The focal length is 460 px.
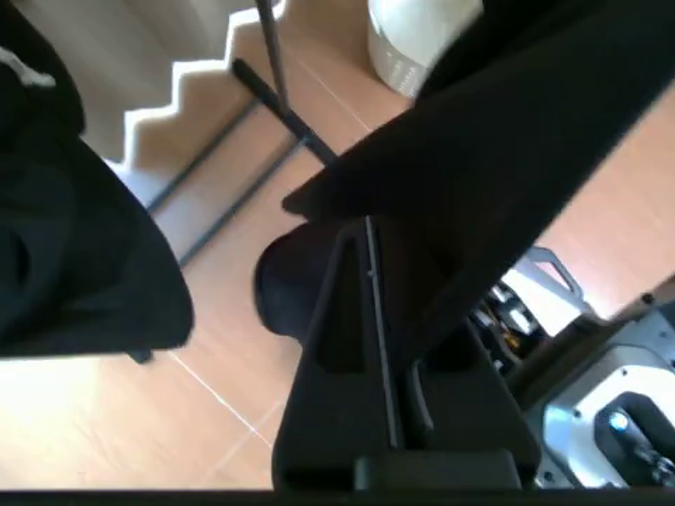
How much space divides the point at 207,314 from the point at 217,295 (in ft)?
0.18

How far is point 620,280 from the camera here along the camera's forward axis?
4.251ft

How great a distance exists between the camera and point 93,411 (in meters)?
1.23

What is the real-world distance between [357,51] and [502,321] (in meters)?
0.81

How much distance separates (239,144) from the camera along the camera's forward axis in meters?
1.24

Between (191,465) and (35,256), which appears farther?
(191,465)

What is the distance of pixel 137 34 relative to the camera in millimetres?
984

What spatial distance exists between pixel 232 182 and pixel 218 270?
0.24m

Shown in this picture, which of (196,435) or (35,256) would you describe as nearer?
(35,256)

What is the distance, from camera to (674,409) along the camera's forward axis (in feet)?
1.39

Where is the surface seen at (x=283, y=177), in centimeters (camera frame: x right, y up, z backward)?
(-14.4, 20.5, -124.9)

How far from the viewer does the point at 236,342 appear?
1.24m

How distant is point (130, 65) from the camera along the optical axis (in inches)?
38.76

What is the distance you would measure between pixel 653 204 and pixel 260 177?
1.12m

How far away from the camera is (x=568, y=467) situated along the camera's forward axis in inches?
16.22

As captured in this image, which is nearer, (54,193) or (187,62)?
(54,193)

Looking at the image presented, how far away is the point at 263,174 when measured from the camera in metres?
1.24

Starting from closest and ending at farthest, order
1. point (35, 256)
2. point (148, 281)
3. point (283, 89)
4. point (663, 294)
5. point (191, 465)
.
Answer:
1. point (35, 256)
2. point (663, 294)
3. point (148, 281)
4. point (283, 89)
5. point (191, 465)

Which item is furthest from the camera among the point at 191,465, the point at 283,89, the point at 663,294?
the point at 191,465

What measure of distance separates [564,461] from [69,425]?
1254 mm

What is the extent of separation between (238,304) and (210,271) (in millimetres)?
116

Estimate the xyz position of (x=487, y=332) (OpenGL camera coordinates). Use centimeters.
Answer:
(34.7, -18.3, -104.9)

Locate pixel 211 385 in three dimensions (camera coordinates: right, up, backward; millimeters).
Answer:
(-337, -358, -1238)
